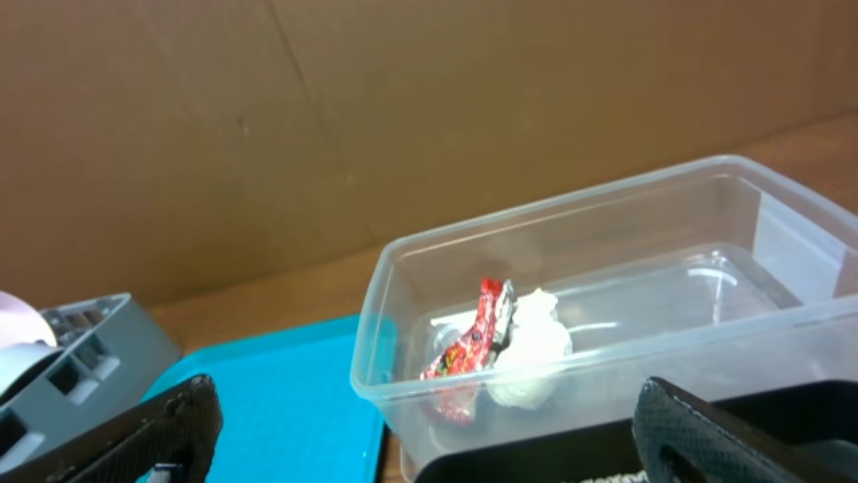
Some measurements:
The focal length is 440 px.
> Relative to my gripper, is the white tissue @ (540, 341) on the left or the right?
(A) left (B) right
B
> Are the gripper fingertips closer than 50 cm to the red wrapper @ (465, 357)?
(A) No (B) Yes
B
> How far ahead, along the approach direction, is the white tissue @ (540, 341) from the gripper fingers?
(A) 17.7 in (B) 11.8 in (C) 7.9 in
C
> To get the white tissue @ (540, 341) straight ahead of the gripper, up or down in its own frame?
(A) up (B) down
B
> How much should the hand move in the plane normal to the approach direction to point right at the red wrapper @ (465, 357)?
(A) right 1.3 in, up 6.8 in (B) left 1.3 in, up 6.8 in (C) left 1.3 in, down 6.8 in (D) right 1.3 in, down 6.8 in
D
